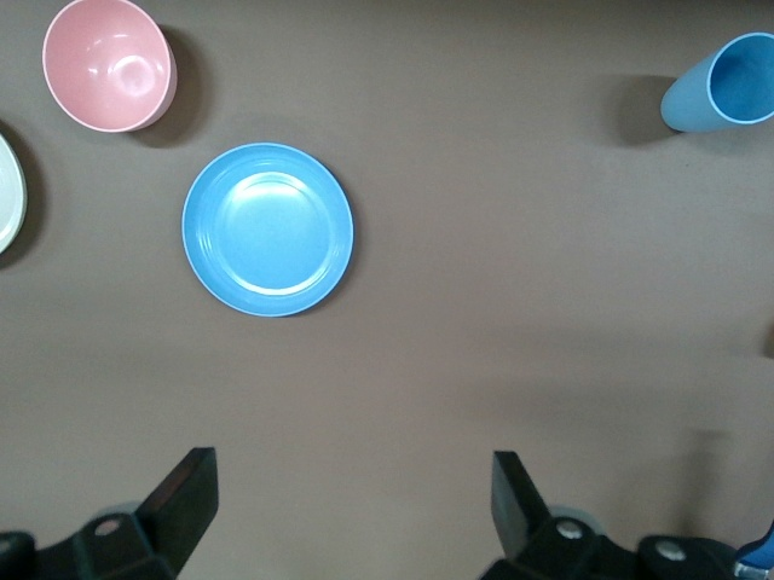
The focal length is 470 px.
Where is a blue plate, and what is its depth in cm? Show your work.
Pixel: (267, 216)
Opposite edges: (267, 143), (267, 315)
Size in pixels = 315 - 143 = 172 px
Real size ≈ 19.8 cm
Depth = focal length * real size / size in pixels = 470 * 19.8 / 172 = 54.1 cm
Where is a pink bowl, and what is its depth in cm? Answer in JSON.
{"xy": [109, 61], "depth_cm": 52.0}
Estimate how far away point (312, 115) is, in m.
0.532
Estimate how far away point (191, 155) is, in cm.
54.5
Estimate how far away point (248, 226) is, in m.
0.549
